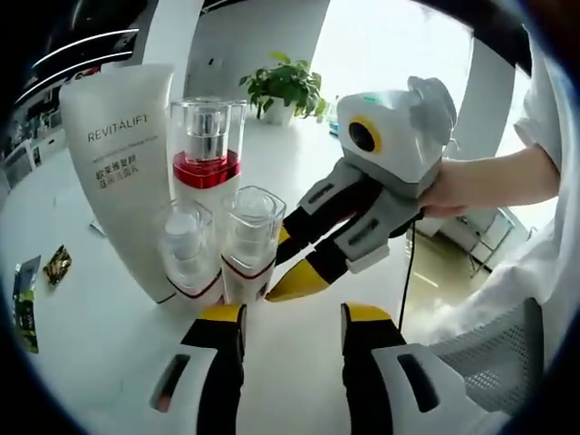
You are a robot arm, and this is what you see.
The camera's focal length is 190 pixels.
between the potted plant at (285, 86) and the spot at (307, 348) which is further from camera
potted plant at (285, 86)
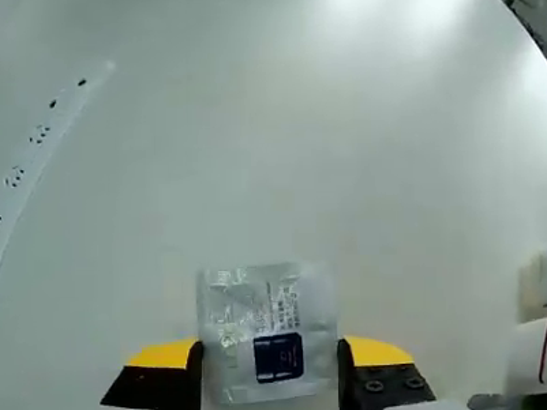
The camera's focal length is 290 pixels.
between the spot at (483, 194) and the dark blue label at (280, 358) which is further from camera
spot at (483, 194)
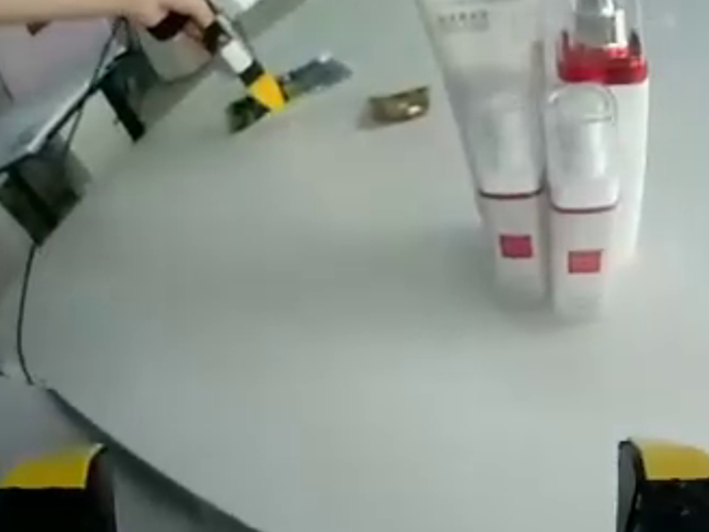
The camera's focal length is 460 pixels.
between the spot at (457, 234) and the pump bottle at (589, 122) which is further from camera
spot at (457, 234)
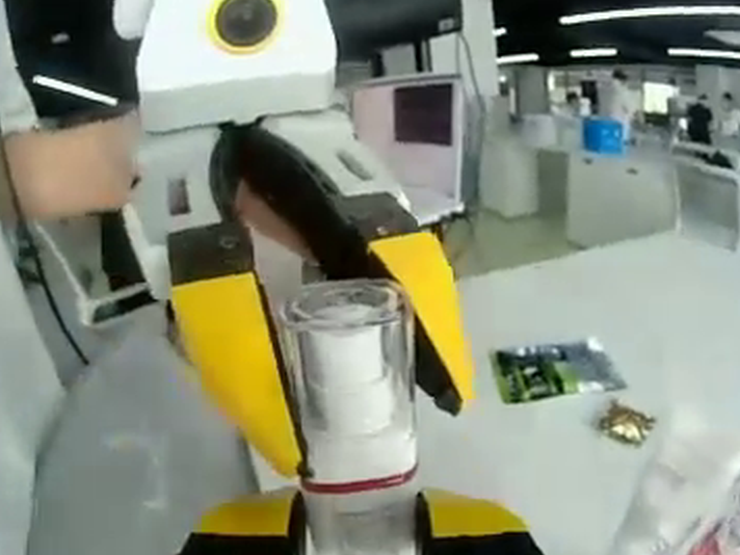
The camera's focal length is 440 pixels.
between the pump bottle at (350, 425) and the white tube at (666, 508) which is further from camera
white tube
